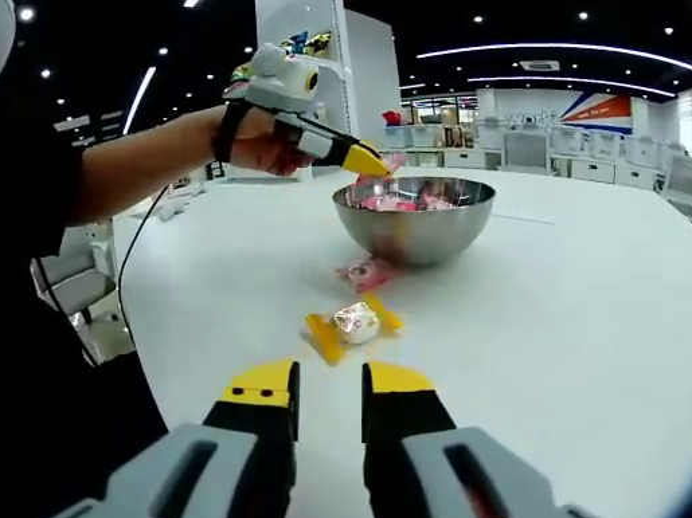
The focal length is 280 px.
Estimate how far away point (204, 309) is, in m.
0.289
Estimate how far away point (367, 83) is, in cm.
297.8
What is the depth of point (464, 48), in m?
4.014
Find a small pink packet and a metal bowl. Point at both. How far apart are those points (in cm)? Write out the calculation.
Small pink packet: at (370, 273), depth: about 29.9 cm
Metal bowl: at (427, 238), depth: about 26.0 cm
Gap in the image plane: about 6.4 cm
Depth gap = 29.9 - 26.0 = 3.9 cm
Total distance = sqrt(gap in the image plane^2 + depth gap^2) = sqrt(6.4^2 + 3.9^2) = 7.5 cm
